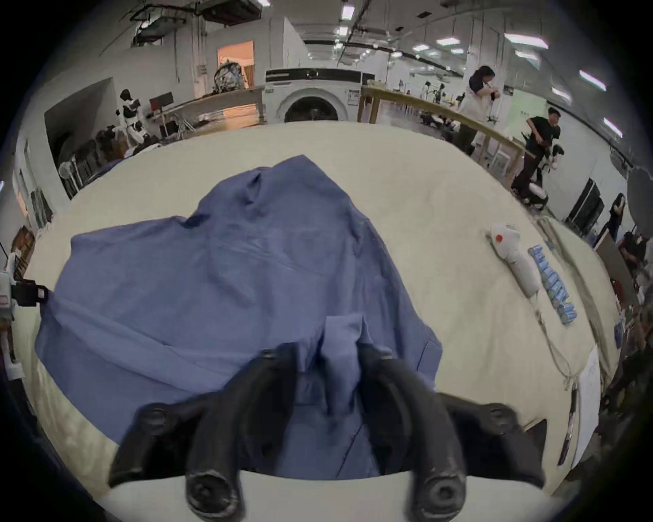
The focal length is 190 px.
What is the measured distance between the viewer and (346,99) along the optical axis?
91.4 centimetres

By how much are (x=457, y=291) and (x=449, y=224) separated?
0.123 metres

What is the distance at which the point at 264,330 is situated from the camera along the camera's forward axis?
5.92 inches

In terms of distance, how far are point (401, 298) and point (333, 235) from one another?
0.098 meters

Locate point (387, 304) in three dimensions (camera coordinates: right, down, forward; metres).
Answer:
(0.055, 0.039, 0.166)

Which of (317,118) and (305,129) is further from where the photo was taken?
(317,118)

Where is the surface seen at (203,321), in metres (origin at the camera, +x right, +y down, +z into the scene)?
(-0.115, 0.056, 0.151)

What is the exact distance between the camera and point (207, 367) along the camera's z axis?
0.325 feet

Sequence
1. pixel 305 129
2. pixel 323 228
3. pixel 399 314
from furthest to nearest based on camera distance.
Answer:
1. pixel 305 129
2. pixel 323 228
3. pixel 399 314

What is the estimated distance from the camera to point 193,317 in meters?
0.152

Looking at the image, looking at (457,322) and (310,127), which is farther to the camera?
(310,127)

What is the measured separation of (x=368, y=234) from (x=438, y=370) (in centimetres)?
15.2

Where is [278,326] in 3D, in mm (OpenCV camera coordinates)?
(-40, 55, 153)

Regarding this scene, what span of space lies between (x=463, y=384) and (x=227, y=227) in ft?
0.962

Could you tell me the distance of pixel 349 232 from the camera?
0.212m

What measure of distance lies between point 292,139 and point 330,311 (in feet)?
1.628

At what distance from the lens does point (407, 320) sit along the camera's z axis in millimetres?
146

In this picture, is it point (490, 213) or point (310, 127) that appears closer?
point (490, 213)

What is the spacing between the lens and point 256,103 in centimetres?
105.0

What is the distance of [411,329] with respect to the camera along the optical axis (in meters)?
0.131

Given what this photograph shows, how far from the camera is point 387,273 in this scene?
0.180 m

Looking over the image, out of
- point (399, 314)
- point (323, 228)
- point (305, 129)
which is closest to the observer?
point (399, 314)

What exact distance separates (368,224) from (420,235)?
7.9cm
